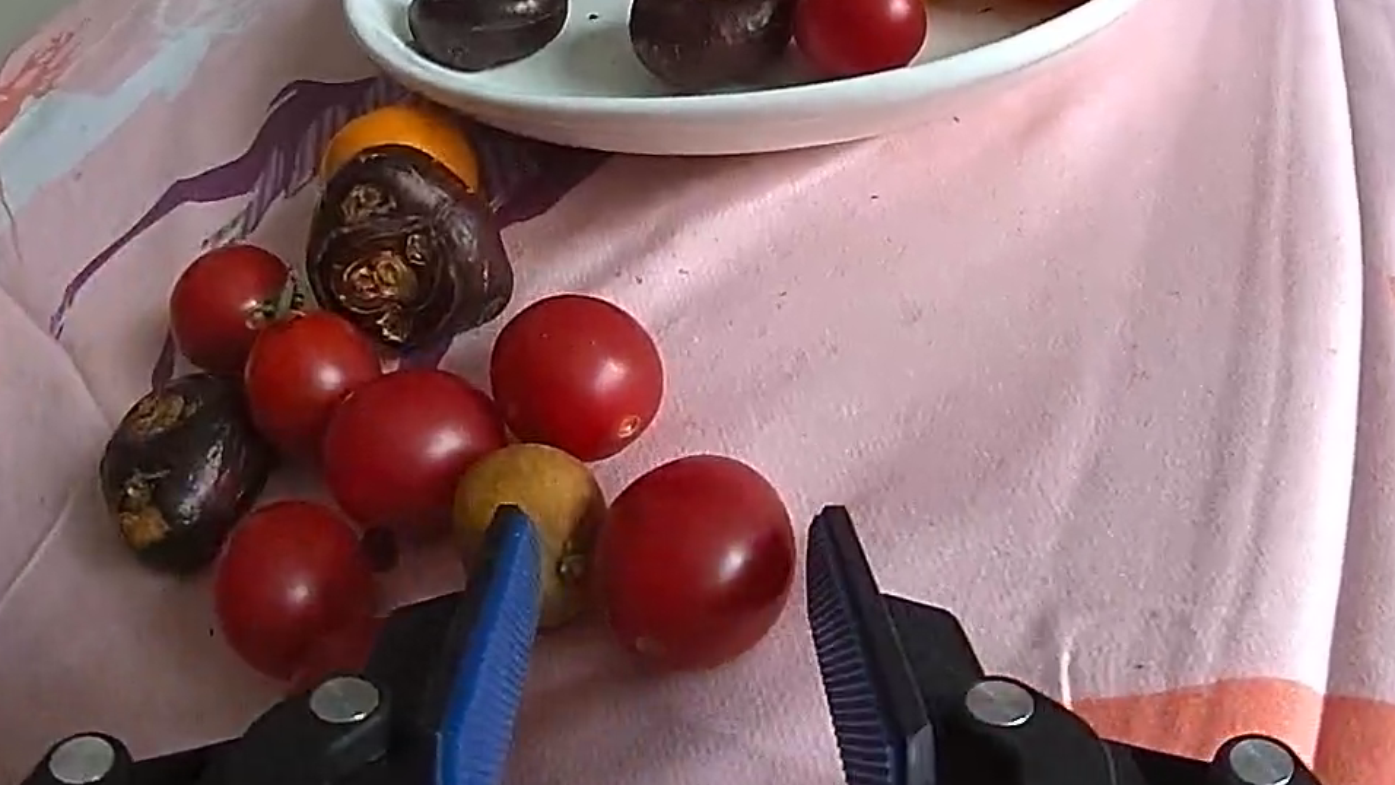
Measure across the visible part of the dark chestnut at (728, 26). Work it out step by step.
Actual size ~ 3.9 cm
Opposite edges: (631, 30), (791, 24)
Size in the image = sqrt((791 - 631)**2 + (30 - 24)**2) = 160 px
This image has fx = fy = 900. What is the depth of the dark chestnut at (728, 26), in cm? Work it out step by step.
Depth = focal length * actual size / size in the image = 900 * 3.9 / 160 = 21.9 cm
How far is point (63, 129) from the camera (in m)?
0.322
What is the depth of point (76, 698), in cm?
14.5
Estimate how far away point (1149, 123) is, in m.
0.185
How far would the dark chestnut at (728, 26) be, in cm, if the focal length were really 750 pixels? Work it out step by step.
Depth = focal length * actual size / size in the image = 750 * 3.9 / 160 = 18.3 cm
